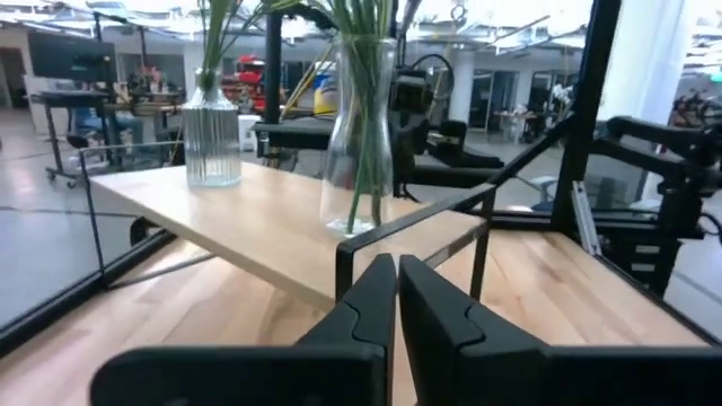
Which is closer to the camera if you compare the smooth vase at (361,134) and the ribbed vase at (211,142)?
the smooth vase
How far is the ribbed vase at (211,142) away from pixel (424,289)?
roughly 0.408 m
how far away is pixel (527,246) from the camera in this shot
roughly 0.743 m
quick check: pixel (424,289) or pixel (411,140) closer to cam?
pixel (424,289)
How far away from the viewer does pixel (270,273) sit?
roughly 0.245 m
